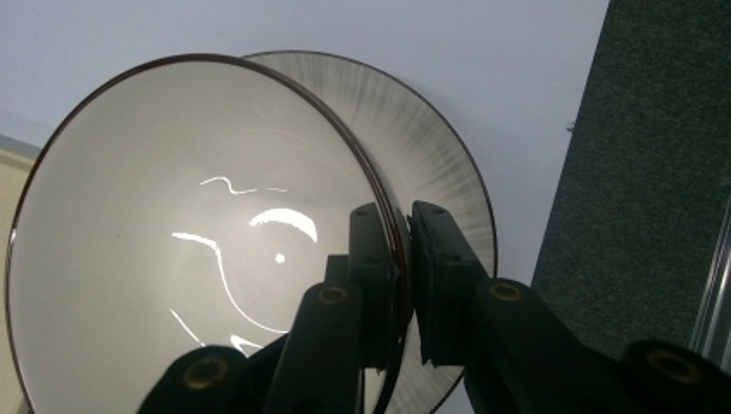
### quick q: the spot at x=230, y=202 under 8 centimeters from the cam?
No.

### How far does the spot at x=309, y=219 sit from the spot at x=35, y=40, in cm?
About 20 centimeters.

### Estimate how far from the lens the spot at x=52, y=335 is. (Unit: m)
About 0.14 meters.

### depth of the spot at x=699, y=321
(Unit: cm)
About 85 centimeters.

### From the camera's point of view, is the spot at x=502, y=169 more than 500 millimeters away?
No.

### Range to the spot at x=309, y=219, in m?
About 0.15 meters.

